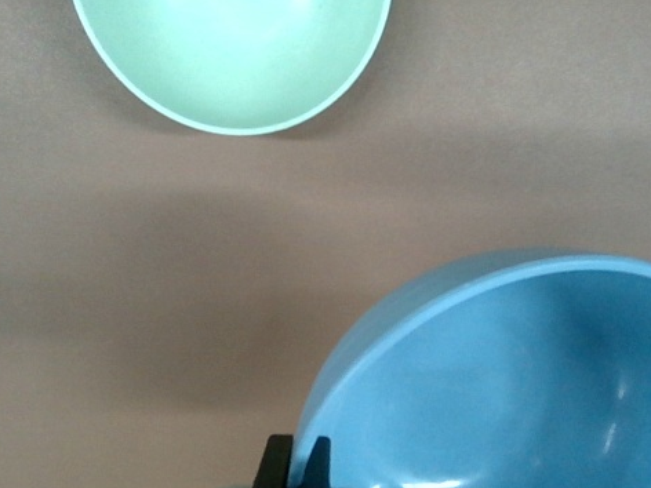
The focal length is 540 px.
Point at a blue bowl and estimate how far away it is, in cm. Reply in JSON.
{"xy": [549, 415], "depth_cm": 18.7}
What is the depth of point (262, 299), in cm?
32.7
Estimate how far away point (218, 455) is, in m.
0.358
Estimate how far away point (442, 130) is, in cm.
30.7
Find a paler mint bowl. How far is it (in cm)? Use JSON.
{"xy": [231, 32], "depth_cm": 27.0}
